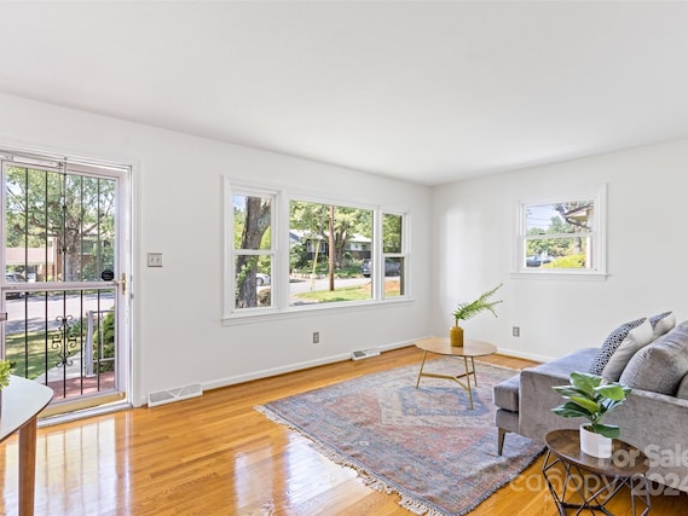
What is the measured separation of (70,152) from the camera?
2.84 meters

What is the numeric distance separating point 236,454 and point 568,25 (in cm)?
303

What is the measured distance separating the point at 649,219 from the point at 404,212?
2.73 meters

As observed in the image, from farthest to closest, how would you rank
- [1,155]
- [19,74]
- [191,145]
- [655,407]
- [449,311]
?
[449,311]
[191,145]
[1,155]
[19,74]
[655,407]

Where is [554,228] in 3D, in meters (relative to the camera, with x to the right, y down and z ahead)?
(2.52, -0.35, 4.59)

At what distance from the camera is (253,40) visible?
78.2 inches

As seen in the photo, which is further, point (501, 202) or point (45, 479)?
point (501, 202)

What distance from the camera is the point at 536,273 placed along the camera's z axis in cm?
466

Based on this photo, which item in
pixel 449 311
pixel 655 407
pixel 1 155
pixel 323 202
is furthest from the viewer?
pixel 449 311

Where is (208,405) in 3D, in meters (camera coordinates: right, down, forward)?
(-1.15, 1.25, 3.18)

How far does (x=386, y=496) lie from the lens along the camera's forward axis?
1.99 meters

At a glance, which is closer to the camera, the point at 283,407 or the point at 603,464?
the point at 603,464

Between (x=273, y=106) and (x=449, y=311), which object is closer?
(x=273, y=106)

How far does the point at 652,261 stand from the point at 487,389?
211 centimetres

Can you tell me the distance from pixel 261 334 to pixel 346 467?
6.34ft

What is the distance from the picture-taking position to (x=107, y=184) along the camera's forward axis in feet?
10.9

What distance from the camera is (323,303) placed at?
14.8 feet

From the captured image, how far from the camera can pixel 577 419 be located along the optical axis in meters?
2.09

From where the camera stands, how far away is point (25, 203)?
2.93 m

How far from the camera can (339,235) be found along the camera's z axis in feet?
15.7

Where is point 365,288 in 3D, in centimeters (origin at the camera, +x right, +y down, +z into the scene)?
(29, 41, 510)

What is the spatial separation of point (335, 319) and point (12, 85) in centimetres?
352

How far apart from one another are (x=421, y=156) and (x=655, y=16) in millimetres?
2435
